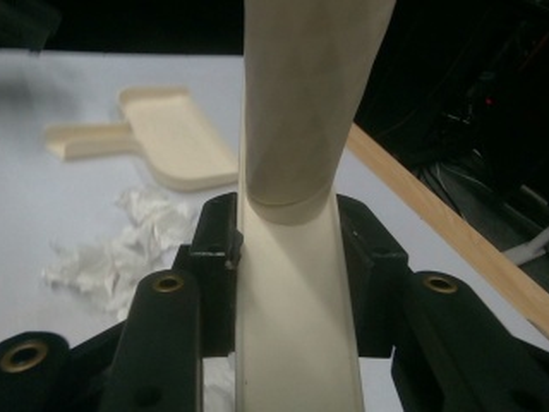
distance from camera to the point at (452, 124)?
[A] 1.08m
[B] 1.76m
[B]
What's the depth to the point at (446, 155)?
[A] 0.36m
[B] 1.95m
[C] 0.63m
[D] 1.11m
[B]
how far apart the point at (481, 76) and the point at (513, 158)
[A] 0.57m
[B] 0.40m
[B]
